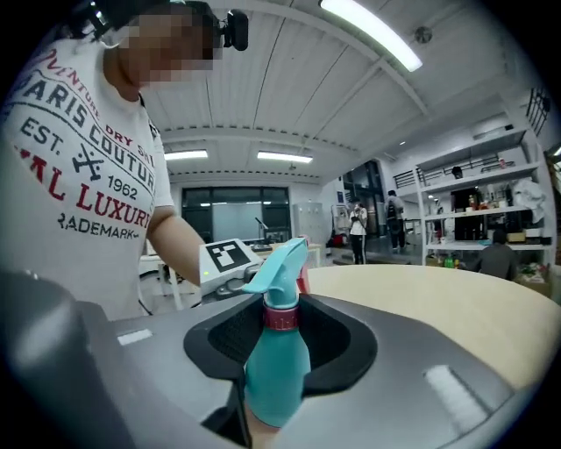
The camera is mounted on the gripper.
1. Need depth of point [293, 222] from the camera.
Around 4313 mm.
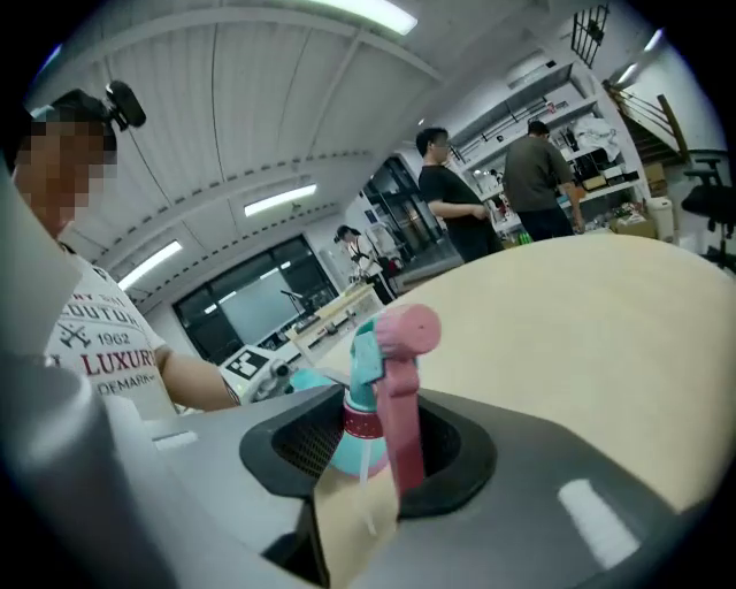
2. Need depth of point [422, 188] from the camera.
Around 1140 mm.
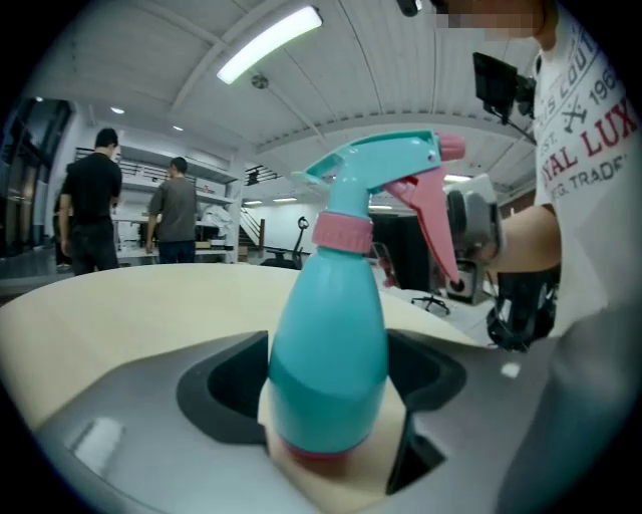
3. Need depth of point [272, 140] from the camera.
Around 2553 mm.
